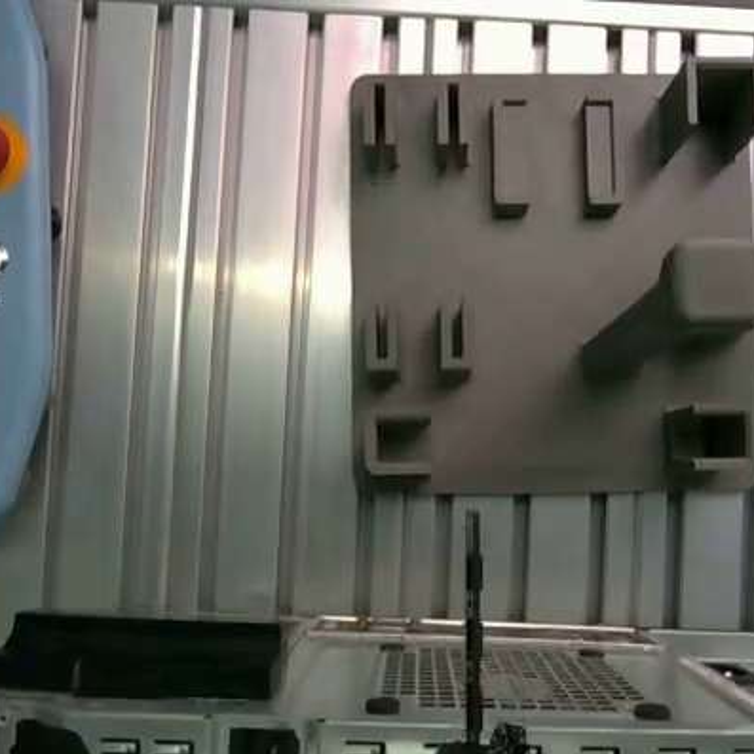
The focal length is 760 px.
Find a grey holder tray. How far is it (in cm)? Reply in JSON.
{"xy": [565, 266], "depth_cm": 38.3}
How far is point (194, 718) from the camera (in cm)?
20.9
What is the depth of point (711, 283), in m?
0.244
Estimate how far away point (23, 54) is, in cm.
35.0
